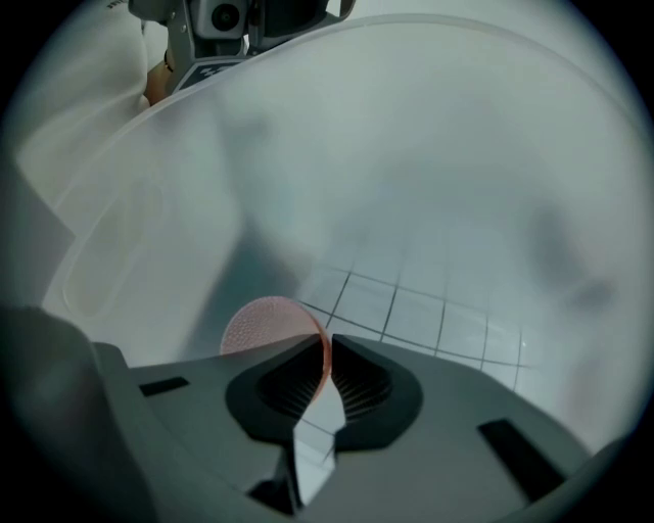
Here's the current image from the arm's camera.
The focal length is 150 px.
> The spot at pixel 289,167 vs the spot at pixel 312,281: is the first one nearer the camera?
Yes
> Find the distance between the spot at pixel 449,171 and the camera.
13.5 cm
> Say the depth of the spot at pixel 387,315.
33.4 cm
> Does the spot at pixel 389,161 lie farther from the camera than the spot at pixel 339,193?
No
> What distance is the spot at pixel 445,212 from the camera at?
17.3 cm
> Tell me how far it is between the spot at pixel 339,193 and the spot at pixel 289,167.
8.3 cm
